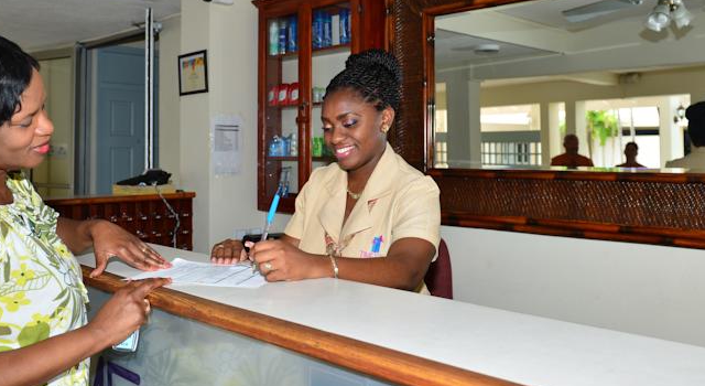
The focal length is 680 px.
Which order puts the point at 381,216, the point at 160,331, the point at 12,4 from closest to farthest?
the point at 160,331 → the point at 381,216 → the point at 12,4

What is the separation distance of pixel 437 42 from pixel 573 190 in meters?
1.09

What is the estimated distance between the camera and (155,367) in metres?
1.38

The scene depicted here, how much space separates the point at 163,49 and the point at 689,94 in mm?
3939

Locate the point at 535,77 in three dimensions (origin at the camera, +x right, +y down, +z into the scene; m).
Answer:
(0.89, -0.56, 3.33)

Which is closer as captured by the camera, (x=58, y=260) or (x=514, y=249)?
(x=58, y=260)

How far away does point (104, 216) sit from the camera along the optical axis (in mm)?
3858

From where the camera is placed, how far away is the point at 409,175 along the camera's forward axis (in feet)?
5.88

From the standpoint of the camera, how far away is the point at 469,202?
11.7ft

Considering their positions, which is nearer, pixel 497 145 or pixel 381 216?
pixel 381 216

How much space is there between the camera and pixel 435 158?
3.69m

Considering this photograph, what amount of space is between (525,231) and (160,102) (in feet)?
10.9

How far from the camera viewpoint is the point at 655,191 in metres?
2.94

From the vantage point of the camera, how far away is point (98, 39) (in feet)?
20.5

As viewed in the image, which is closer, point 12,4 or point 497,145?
point 497,145

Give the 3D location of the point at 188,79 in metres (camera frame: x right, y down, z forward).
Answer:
(-1.10, -0.76, 4.51)

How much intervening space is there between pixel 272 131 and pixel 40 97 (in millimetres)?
3416

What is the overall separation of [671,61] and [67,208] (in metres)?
3.10

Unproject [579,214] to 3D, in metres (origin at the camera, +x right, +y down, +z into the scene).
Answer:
(1.04, 0.10, 3.16)

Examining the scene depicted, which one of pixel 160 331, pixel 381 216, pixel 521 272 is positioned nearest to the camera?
pixel 160 331

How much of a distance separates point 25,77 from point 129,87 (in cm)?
588

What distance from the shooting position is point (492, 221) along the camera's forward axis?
346cm

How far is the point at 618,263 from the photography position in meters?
3.06
